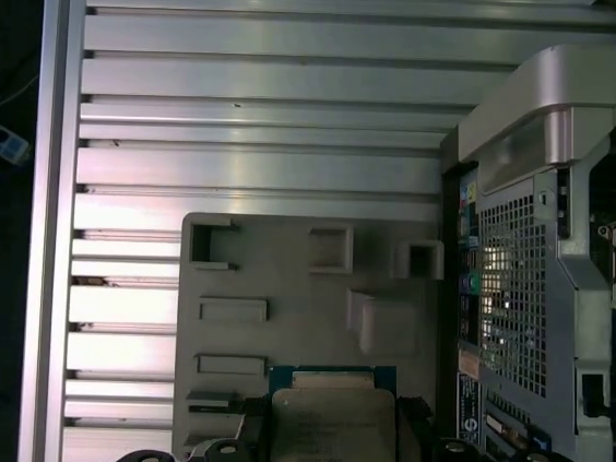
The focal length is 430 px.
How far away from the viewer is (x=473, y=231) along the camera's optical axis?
0.327 metres

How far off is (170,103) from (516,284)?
30.9 centimetres

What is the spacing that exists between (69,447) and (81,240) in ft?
0.575

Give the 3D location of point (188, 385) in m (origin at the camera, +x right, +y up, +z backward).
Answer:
(-0.099, -0.127, -0.351)

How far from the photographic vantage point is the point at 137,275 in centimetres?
36.7

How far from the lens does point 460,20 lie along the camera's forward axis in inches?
15.35

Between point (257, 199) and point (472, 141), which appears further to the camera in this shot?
point (257, 199)

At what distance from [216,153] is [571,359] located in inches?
11.74

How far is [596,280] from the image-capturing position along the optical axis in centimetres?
20.5

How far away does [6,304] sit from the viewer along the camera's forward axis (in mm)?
1142

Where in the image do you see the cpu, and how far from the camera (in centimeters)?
(332,446), 13.9 centimeters

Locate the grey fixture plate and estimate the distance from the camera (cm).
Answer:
(286, 276), 36.0 cm

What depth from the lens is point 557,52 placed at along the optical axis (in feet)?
0.694

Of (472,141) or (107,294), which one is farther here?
(107,294)

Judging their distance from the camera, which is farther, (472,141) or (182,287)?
(182,287)

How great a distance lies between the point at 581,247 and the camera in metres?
0.217

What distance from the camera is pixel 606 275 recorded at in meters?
0.350

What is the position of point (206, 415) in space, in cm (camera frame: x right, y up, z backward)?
(-8.3, -15.2, -34.8)

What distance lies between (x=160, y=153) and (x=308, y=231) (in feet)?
0.478
